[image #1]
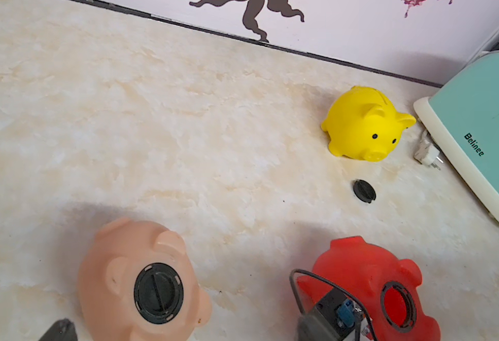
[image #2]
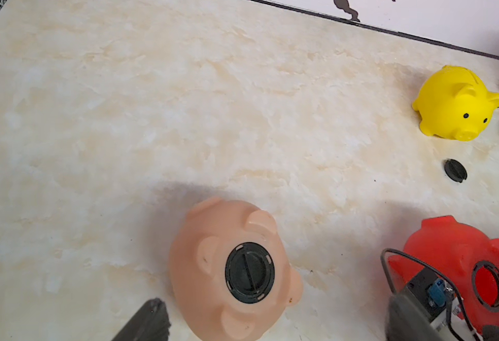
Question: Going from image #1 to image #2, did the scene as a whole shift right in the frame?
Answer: yes

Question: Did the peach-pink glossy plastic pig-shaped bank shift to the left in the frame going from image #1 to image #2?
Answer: no

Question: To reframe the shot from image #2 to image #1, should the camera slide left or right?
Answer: right

